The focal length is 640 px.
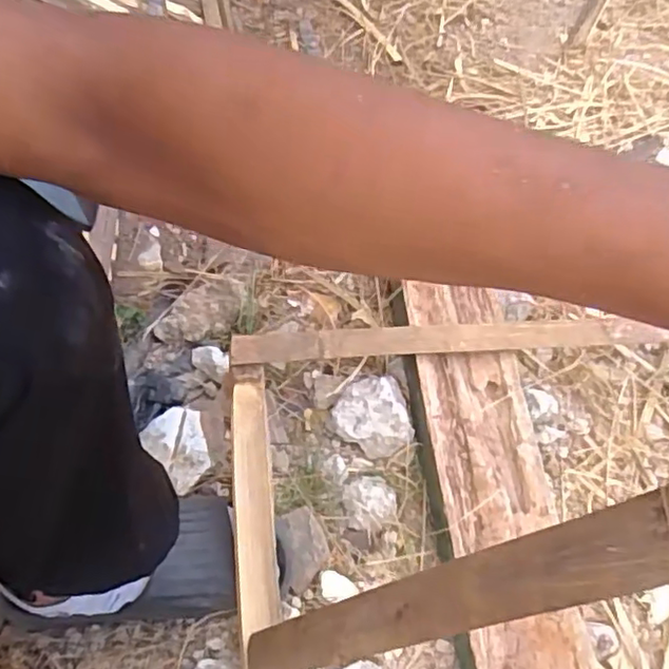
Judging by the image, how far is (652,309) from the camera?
0.184 m

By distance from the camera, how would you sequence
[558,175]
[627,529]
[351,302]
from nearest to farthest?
[558,175], [627,529], [351,302]

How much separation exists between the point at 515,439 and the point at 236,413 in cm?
28.1

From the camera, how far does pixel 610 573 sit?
26.6 cm

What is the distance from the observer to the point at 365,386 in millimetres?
680

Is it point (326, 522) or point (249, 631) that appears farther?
point (326, 522)

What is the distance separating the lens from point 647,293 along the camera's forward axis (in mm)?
181

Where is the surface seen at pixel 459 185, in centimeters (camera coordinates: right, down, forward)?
(3.8, -4.5, 19.3)

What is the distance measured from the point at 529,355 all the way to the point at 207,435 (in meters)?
0.381

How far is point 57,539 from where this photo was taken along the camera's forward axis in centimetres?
42.4

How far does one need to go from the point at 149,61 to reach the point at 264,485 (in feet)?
1.439

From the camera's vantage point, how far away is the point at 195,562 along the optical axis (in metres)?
0.564

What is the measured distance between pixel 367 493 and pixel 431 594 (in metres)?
0.288

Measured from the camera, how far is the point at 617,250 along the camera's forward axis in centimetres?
17.6

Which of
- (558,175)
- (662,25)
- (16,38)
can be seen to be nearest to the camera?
(558,175)

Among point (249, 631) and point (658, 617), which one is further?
point (658, 617)

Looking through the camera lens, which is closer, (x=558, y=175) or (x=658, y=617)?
(x=558, y=175)

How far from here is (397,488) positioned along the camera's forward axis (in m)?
0.651

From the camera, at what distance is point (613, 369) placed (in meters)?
0.753

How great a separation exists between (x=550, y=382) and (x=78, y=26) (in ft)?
2.149

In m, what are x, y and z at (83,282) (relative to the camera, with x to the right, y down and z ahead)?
(-0.099, -0.021, 0.252)

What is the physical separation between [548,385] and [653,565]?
0.511 metres

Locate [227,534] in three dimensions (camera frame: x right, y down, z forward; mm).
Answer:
(-100, 187, 597)
